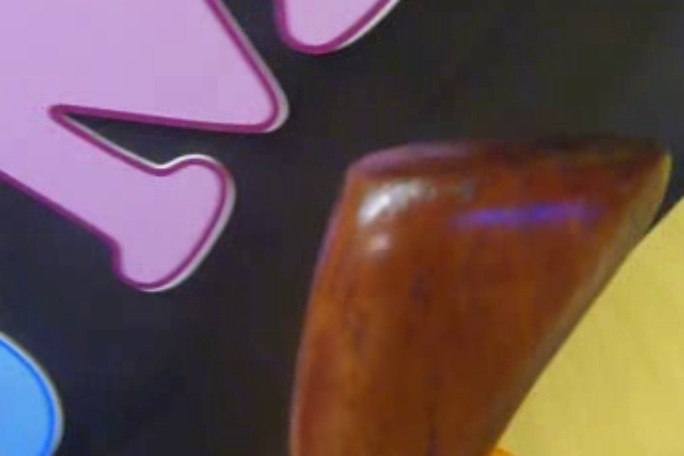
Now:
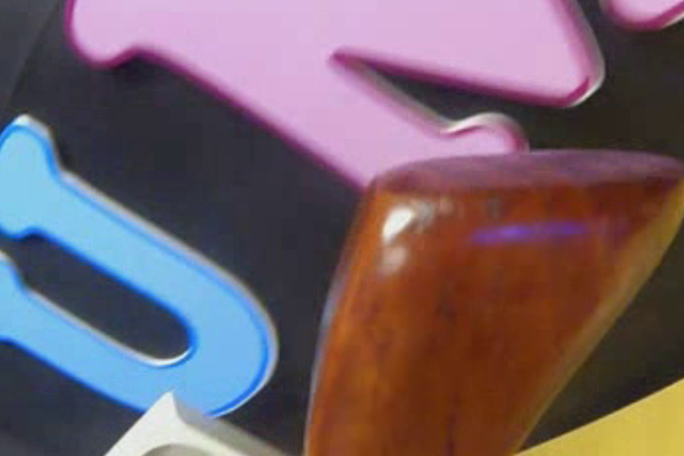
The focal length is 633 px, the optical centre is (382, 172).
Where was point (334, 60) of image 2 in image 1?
[53, 116]
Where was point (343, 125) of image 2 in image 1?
[72, 176]
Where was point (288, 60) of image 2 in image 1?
[17, 120]
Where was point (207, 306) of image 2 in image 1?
out of view
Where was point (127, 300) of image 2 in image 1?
out of view
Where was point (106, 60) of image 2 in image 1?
out of view
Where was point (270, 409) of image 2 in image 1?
out of view
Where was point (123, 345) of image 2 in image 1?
out of view
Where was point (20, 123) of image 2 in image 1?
out of view
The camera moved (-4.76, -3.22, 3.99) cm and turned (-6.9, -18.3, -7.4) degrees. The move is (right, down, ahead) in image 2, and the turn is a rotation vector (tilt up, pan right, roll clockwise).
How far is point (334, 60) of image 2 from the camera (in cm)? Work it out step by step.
Match in image 1: (53, 116)
Lens distortion: too large to triangulate
Estimated depth ≈ 34.0 cm
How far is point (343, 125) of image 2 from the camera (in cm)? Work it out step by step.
Match in image 1: (72, 176)
Lens distortion: too large to triangulate
Estimated depth ≈ 36.2 cm
